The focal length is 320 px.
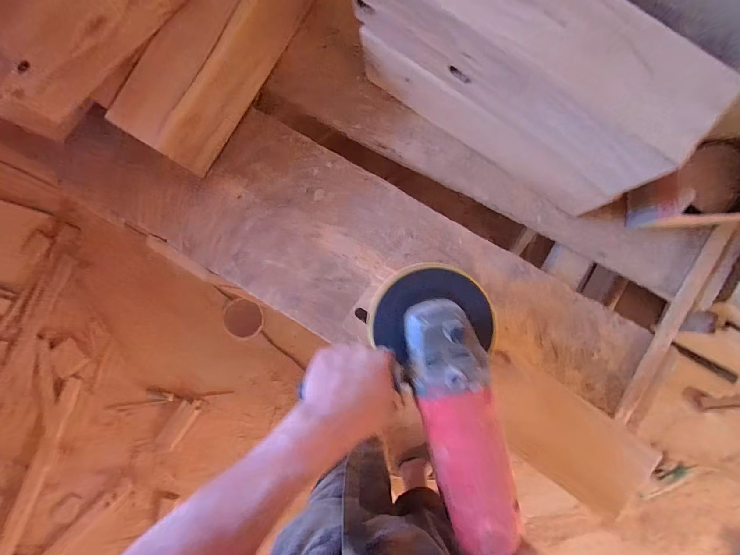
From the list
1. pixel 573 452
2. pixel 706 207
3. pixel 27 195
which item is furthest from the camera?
pixel 27 195

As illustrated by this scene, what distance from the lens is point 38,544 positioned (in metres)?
1.350

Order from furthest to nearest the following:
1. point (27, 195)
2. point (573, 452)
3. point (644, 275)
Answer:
point (27, 195) → point (644, 275) → point (573, 452)

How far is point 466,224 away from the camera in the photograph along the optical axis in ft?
4.275

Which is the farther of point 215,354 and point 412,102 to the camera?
point 215,354

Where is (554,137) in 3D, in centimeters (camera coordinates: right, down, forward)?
(24.5, -18.5, 42.3)

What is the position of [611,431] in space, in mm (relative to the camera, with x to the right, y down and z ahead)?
(326, 207, 430)

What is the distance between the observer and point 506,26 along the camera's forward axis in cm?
35.7

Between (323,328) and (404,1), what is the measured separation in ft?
1.608

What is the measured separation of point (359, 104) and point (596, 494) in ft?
2.369

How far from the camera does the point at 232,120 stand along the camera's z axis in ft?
1.956

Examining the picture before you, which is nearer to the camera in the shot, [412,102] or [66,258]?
[412,102]

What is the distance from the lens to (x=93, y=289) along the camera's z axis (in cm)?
136.9

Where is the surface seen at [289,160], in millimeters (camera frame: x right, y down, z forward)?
(-151, -221, 602)

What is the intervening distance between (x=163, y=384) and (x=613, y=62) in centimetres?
167.3

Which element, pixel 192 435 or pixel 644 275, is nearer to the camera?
pixel 644 275

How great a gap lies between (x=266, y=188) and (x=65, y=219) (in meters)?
1.384

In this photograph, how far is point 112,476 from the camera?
1368 mm

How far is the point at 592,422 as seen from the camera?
17.01 inches

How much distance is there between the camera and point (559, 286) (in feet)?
1.830

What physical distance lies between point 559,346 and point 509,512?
326mm

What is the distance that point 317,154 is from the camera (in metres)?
0.600

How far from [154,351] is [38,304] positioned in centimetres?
59.9
